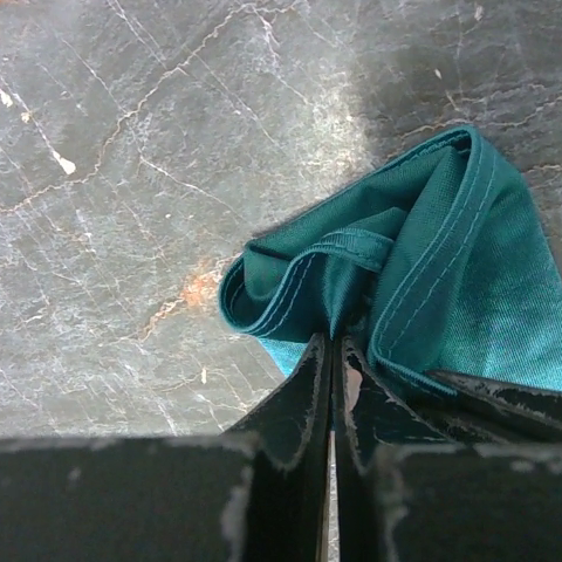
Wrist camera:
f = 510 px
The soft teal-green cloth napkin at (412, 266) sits 38 millimeters from the gripper's fingertips.
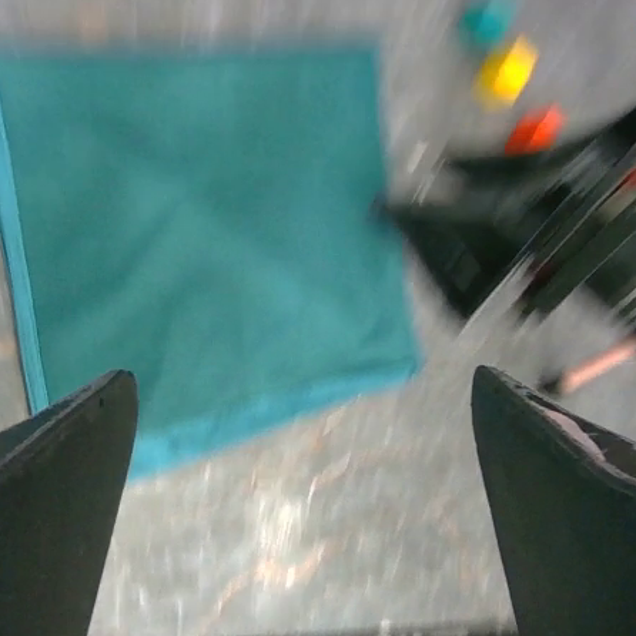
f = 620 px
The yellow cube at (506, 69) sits 413 millimeters from the gripper's fingertips.
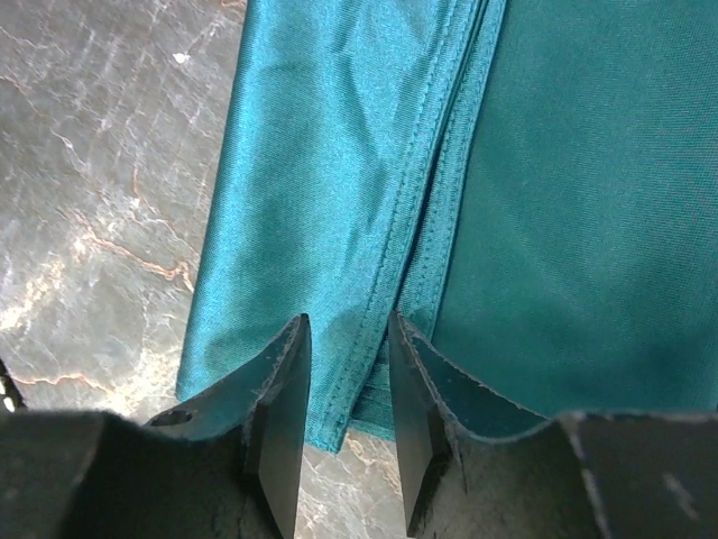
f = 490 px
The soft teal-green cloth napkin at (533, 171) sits 71 millimeters from the gripper's fingertips.
